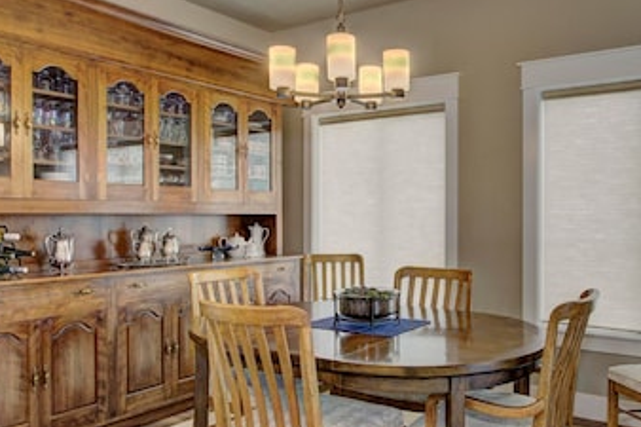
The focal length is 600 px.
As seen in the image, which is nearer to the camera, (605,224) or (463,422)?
(463,422)

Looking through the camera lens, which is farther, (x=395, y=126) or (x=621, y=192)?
(x=395, y=126)

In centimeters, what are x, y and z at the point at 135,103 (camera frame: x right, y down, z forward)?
(-114, -69, 398)

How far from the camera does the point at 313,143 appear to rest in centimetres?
500

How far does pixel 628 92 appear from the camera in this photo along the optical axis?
11.2ft

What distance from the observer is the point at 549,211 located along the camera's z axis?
3715mm

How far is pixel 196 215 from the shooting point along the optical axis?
4.72 metres

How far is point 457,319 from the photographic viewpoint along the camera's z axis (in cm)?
276

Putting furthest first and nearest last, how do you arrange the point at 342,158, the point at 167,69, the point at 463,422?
the point at 342,158
the point at 167,69
the point at 463,422

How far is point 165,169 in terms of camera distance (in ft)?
13.7

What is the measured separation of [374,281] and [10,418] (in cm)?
251

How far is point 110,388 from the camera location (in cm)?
357

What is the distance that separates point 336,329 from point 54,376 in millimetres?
1672

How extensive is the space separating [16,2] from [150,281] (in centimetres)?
165

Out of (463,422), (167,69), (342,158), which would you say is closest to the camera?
(463,422)

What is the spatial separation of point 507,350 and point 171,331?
2372mm

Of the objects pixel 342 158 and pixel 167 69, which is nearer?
pixel 167 69

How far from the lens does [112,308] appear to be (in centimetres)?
358

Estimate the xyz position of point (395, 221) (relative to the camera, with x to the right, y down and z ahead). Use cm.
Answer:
(59, 6, 456)

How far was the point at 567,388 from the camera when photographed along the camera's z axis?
6.98ft

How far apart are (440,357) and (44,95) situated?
2717 mm

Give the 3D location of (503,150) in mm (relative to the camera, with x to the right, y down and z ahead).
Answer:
(1237, -419, 3897)

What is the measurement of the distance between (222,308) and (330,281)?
2037 mm
